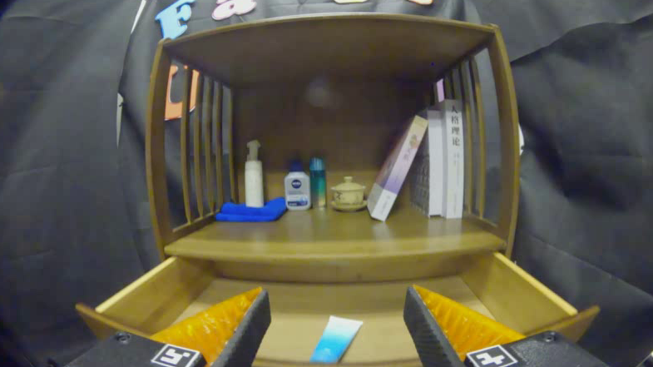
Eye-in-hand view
The wooden cabinet seen at column 507, row 131 vs the pump bottle seen at column 254, row 175: is the first one nearer the camera? Write 1 for yes and 0 for no.
Answer:
1
Between the blue-and-white tube seen at column 336, row 339 and the lidded cup seen at column 348, row 193, what's the distance?
Answer:
approximately 0.377 metres
How far would I have to move to get from the pump bottle seen at column 254, row 175 to the folded blue cloth seen at column 252, row 211 in a straight line?
Answer:
approximately 0.128 metres
